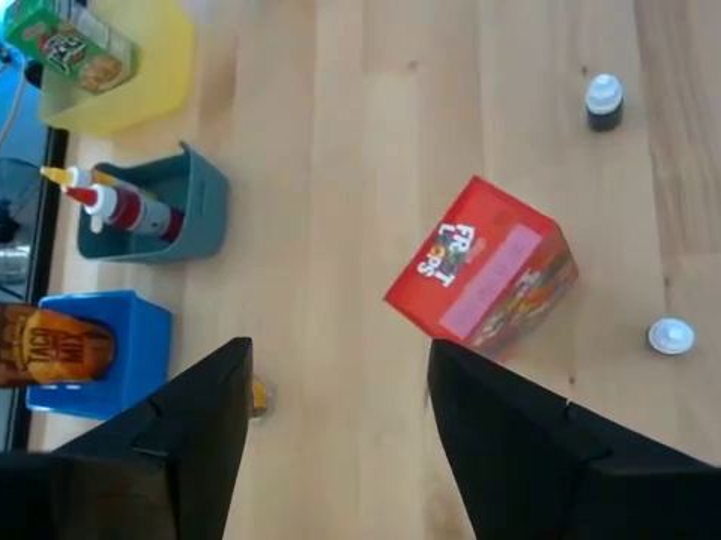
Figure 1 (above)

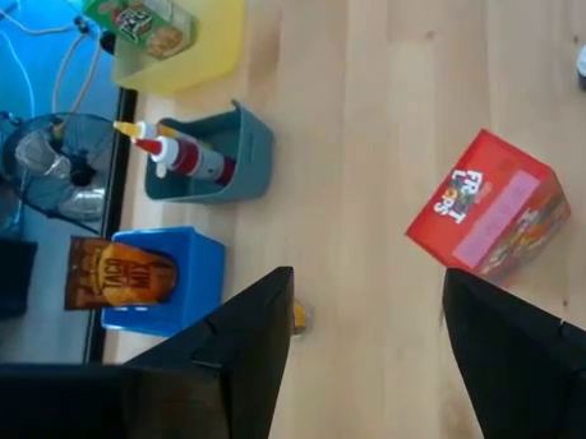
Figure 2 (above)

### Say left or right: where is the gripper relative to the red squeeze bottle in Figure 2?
right

